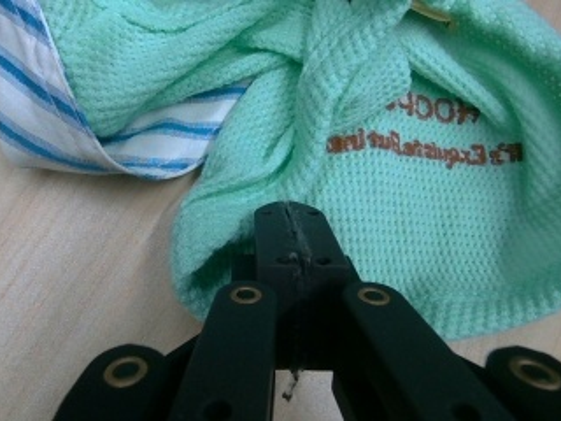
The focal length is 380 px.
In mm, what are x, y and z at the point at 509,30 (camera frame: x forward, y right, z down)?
(108, 62, -49)

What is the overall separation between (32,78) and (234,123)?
48 millimetres

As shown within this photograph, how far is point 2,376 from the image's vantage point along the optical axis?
0.091m

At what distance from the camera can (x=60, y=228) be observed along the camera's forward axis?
0.339ft

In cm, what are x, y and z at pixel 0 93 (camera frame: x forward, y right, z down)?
(8.9, -6.9, -2.9)

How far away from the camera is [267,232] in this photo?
87mm

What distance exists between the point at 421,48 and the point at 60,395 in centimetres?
14.0

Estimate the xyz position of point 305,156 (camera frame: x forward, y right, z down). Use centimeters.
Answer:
(10.0, 0.6, -1.4)

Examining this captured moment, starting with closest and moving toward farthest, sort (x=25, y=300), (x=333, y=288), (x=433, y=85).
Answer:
(x=333, y=288) → (x=25, y=300) → (x=433, y=85)

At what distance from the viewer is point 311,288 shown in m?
0.076

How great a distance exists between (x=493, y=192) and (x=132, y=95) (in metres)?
0.108

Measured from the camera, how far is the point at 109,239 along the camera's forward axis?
0.106 metres

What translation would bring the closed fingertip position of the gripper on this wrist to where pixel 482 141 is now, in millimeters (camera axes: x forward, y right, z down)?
(7, 61, -29)

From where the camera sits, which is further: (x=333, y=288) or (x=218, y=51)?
(x=218, y=51)

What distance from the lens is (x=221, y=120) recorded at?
0.100 m

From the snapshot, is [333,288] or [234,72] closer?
[333,288]

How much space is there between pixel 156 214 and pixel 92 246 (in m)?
0.020

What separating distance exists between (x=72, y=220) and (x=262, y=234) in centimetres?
5.8

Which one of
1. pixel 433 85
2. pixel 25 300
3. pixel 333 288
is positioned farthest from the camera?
pixel 433 85

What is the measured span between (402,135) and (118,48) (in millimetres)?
80

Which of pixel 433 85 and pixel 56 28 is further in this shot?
pixel 433 85

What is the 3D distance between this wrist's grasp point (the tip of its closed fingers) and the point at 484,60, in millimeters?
79

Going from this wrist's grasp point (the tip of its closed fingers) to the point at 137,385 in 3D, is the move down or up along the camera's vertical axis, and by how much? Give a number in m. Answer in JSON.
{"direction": "down", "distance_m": 0.017}

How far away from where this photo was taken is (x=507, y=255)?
114 mm

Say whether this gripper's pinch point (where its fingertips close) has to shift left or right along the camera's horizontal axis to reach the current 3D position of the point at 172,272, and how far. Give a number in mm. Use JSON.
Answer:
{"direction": "left", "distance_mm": 28}

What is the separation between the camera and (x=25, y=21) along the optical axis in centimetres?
7.4

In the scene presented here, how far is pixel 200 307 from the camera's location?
88 millimetres
